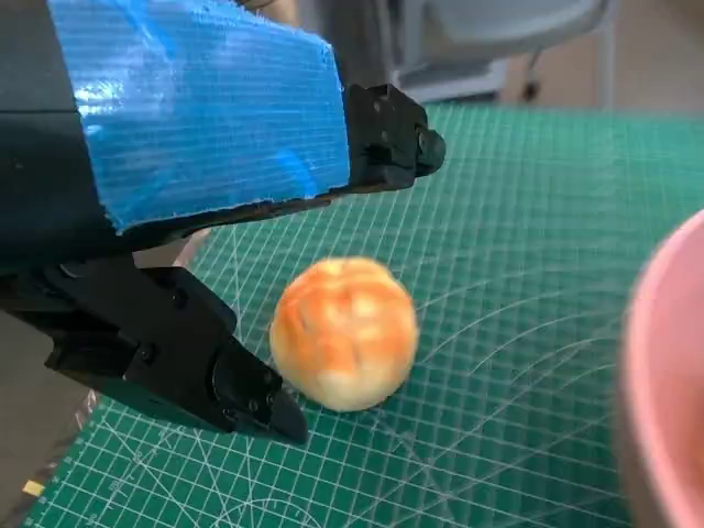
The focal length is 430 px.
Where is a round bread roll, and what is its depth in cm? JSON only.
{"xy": [342, 332], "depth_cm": 19.3}
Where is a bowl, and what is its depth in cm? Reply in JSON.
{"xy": [664, 373], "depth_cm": 15.0}
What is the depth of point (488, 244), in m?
0.258
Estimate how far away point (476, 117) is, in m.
0.329
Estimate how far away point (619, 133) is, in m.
0.292
